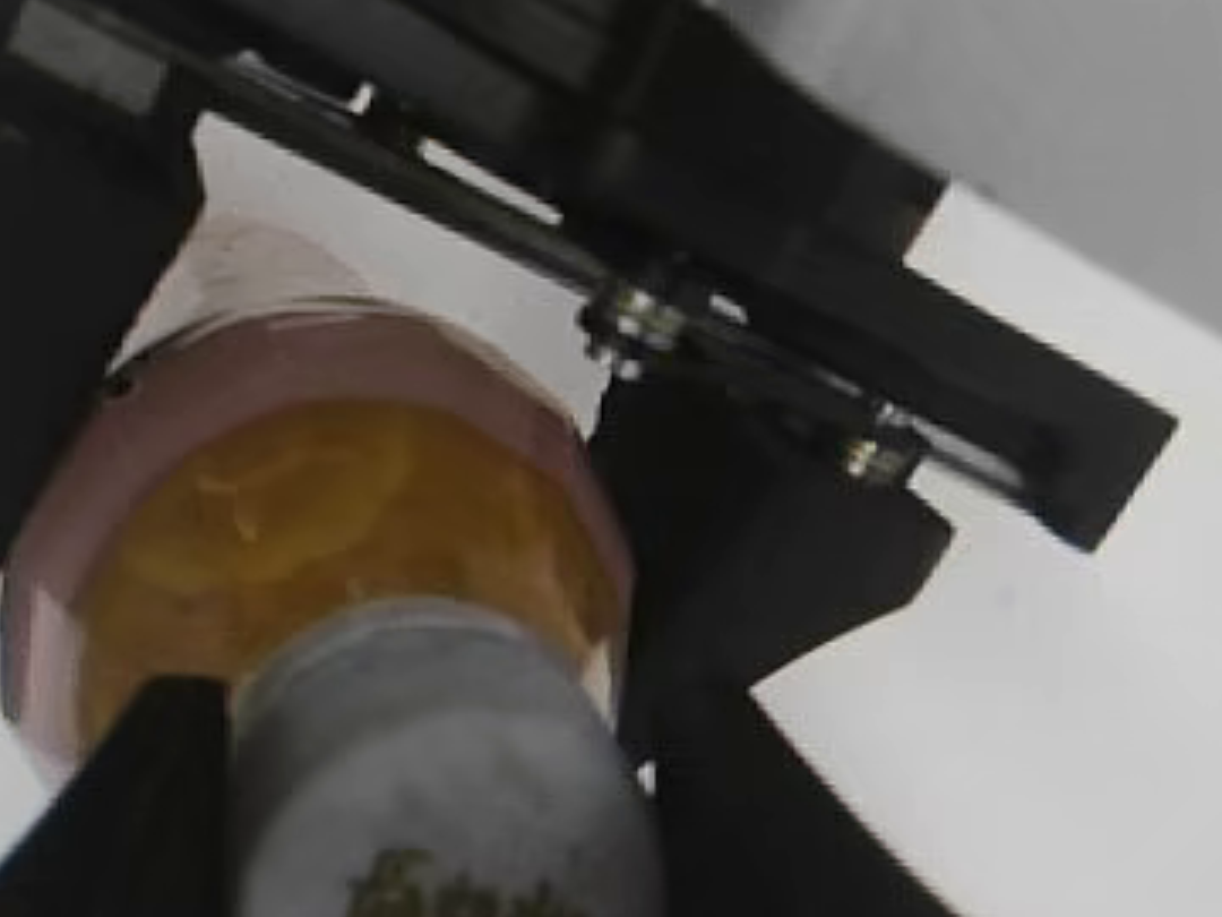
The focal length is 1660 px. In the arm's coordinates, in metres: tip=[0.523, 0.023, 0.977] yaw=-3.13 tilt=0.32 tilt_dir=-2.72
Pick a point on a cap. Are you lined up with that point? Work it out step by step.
Cap: at (446, 898)
Spot straight below the gripper: (447, 811)
Offset right in the picture ≈ -0.005 m
Offset up in the picture ≈ 0.001 m
Picture right, in the arm's axes = (cos(yaw), sin(yaw)) = (cos(-3.13), sin(-3.13)) = (-1.000, -0.012)
Picture up, in the arm's axes = (-sin(yaw), cos(yaw)) = (0.012, -1.000)
Move = offset right × picture right + offset up × picture up = -0.005 × (-1.000, -0.012) + 0.001 × (0.012, -1.000) = (0.005, -0.001) m
Target = tip + move = (0.523, 0.023) + (0.005, -0.001) = (0.528, 0.022) m
Distance to move = √(0.005² + (-0.001)²) = 0.005 m
Lined up (within 0.02 m)? 0.005 < 0.02, so yes
